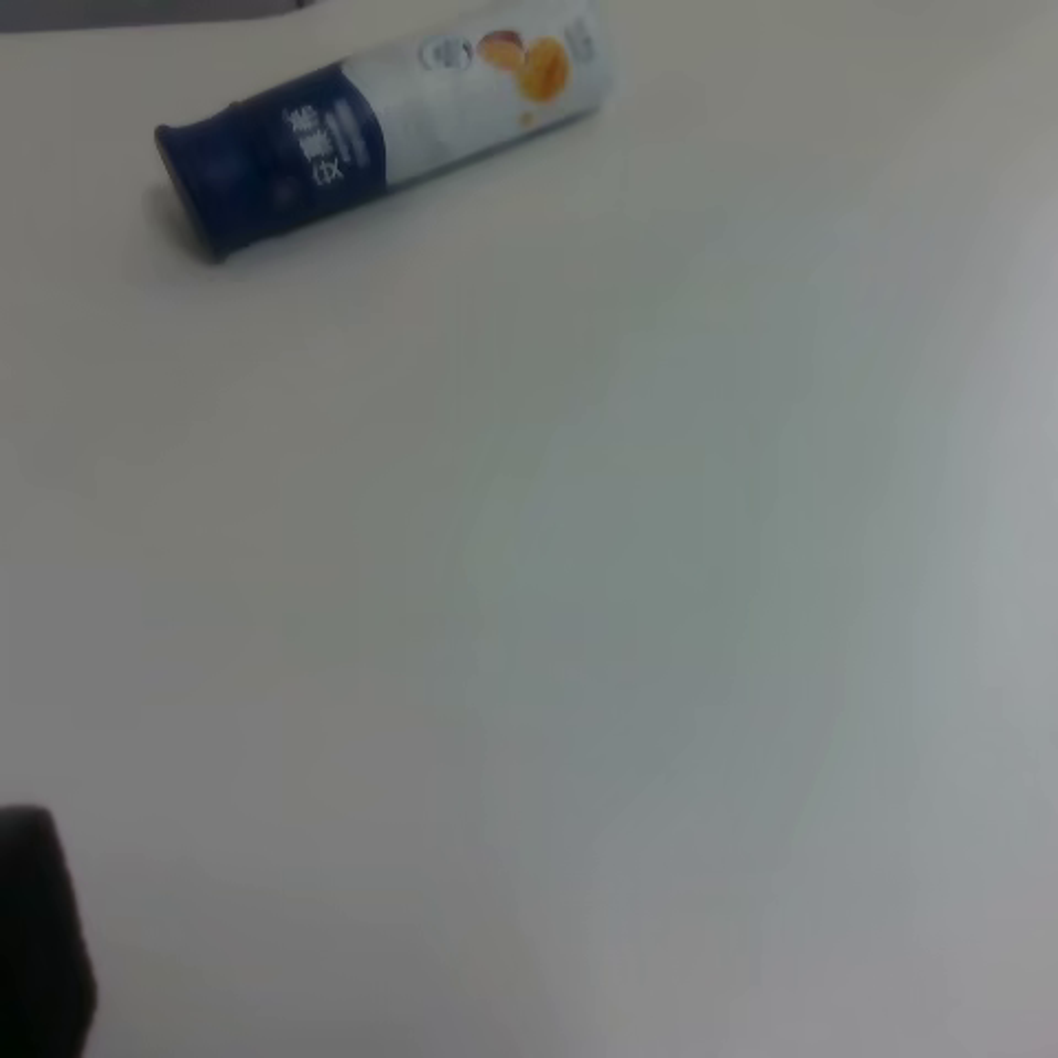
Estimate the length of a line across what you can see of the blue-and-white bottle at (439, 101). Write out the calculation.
Real span ≈ 17.2 cm
Edge pixels: (180, 197), (606, 40)
Span in pixels = √((606 - 180)² + (197 - 40)²) = 454 px
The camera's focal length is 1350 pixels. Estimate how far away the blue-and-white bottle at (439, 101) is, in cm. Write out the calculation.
Distance from the camera = focal length × real span / span in pixels = 1350 × 17.2 / 454 = 51.1 cm
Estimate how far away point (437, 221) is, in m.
0.53
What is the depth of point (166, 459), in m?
0.46
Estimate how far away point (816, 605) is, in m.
0.43
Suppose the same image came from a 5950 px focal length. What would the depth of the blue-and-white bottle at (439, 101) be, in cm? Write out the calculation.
Distance from the camera = focal length × real span / span in pixels = 5950 × 17.2 / 454 = 225.4 cm
